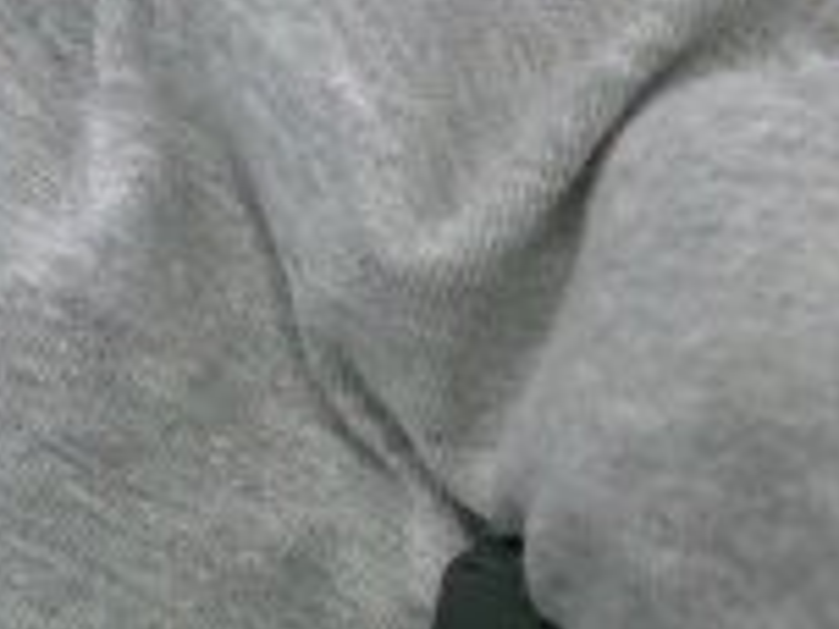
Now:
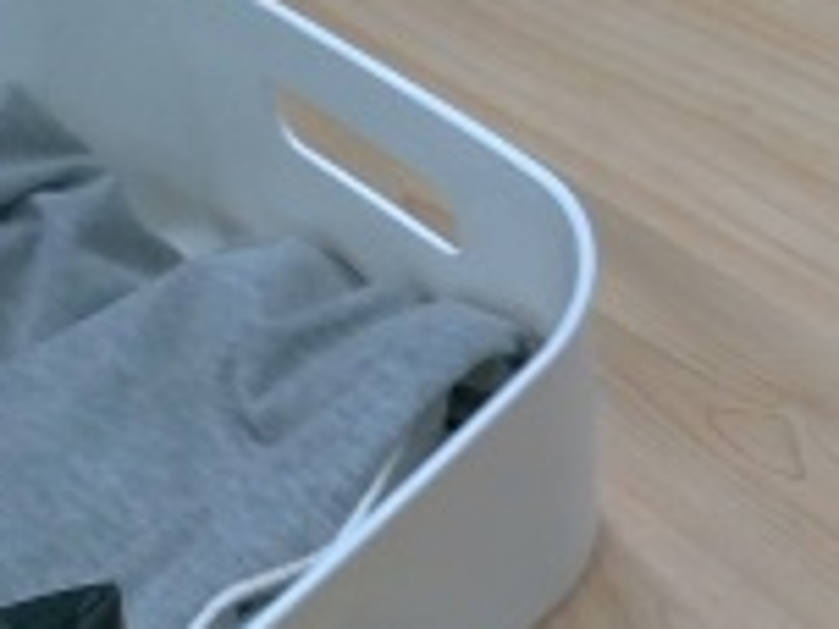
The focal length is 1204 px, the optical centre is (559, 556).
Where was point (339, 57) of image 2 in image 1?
hidden
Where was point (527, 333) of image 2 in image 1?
out of view
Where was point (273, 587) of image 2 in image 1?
out of view
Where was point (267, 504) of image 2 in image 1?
out of view
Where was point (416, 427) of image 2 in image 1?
out of view
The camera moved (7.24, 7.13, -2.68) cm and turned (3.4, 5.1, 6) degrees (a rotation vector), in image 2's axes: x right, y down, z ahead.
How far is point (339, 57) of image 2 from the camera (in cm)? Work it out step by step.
Same point in image 1: hidden, so can't triangulate
Depth by eye ~ 25.6 cm
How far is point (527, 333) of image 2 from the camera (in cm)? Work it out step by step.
Same point in image 1: out of view, so can't triangulate
Depth by eye ~ 26.3 cm
